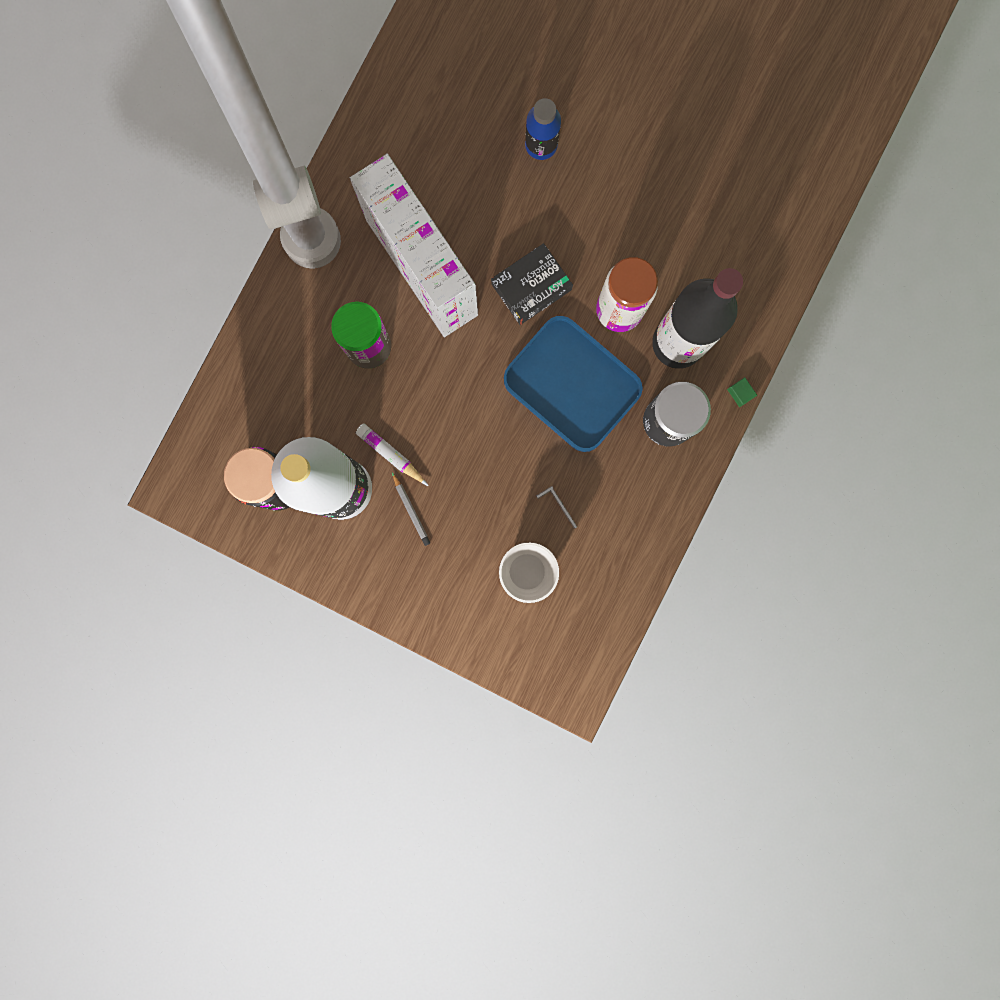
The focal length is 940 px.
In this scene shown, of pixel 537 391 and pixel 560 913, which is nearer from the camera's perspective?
pixel 537 391

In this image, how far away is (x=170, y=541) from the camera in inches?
76.39

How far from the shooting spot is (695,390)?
1.241 m

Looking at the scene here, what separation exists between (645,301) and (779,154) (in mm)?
366

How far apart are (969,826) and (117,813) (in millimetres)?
1726

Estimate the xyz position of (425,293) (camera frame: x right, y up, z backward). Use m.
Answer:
(-0.096, 0.267, -1.217)

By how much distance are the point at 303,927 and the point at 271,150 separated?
1.505 m

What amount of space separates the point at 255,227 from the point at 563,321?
36.52 inches

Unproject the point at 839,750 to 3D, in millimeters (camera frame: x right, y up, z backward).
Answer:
(691, -510, -1916)

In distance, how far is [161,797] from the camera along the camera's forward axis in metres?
1.908

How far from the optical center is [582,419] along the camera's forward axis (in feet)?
4.416

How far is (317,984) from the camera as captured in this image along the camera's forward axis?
1.886 meters

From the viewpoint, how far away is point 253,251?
197.8 centimetres

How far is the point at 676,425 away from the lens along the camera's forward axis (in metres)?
1.238

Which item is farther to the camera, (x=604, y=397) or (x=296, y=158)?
(x=296, y=158)

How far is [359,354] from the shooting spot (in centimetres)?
125.6

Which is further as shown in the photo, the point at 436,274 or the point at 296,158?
the point at 296,158
